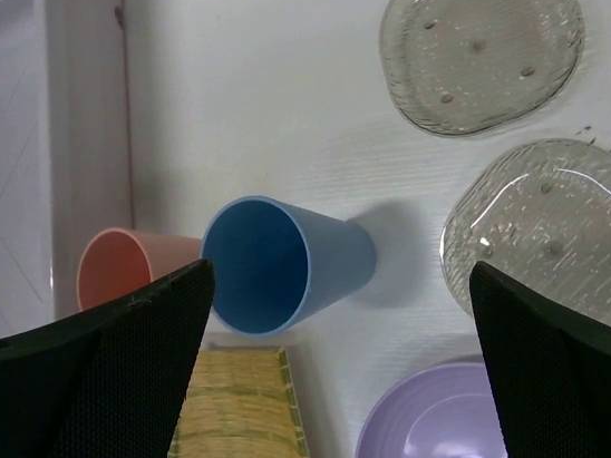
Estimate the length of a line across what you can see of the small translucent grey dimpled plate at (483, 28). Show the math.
Physical size ≈ 15.1 cm
Opposite edges: (384, 66), (579, 6)
Size in the image = √((579 - 384)² + (66 - 6)²) = 204 px
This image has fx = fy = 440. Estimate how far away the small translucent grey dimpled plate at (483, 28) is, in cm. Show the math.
Distance from the camera = focal length · physical size / size in the image = 440 · 15.1 / 204 = 32.6 cm
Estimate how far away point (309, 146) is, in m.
0.402
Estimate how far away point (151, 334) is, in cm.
10.4
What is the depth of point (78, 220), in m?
0.412
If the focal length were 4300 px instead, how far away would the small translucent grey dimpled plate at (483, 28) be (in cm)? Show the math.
Distance from the camera = focal length · physical size / size in the image = 4300 · 15.1 / 204 = 318.3 cm
